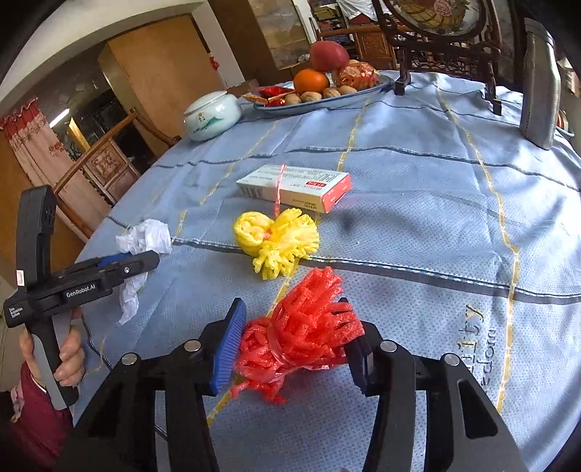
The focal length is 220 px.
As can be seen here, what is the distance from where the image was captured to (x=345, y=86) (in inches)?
12.39

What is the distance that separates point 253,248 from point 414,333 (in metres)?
0.110

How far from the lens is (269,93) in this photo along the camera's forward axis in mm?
406

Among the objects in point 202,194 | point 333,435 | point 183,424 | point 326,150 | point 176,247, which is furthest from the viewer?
point 202,194

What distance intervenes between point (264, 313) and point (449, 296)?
11.8cm

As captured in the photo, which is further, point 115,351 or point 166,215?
point 166,215

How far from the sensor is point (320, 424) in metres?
0.089

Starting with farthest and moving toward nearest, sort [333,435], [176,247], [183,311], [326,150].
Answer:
[326,150]
[176,247]
[183,311]
[333,435]

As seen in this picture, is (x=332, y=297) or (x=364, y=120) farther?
(x=364, y=120)

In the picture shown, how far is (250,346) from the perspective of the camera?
0.319 feet

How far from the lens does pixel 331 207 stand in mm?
165

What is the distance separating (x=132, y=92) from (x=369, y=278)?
221.6 cm

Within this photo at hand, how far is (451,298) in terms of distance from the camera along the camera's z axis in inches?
4.14

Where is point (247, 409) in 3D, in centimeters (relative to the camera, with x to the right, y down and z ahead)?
(-2.6, 9.4, 10.3)

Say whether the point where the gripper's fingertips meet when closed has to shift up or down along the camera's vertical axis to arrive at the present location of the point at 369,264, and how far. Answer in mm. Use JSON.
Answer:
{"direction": "up", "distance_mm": 26}

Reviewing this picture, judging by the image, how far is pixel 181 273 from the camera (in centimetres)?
18.9

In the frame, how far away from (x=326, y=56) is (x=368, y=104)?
5.38 inches

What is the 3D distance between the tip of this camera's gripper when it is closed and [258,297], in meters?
0.033

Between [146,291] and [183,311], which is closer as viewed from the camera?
[183,311]

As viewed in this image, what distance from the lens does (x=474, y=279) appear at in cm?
10.3

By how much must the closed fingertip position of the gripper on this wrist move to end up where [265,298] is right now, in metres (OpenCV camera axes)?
(-0.019, -0.002, 0.019)

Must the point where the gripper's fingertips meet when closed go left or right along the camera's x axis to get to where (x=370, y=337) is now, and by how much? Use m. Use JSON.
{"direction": "right", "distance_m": 0.031}

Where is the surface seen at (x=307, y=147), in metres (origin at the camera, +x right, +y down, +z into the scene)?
(0.019, -0.123, 0.257)

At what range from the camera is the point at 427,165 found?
0.181 meters

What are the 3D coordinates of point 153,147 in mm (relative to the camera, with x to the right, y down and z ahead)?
(-1385, -992, 1751)

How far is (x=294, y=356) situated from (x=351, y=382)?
4.0 centimetres

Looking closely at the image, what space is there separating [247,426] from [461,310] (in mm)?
141
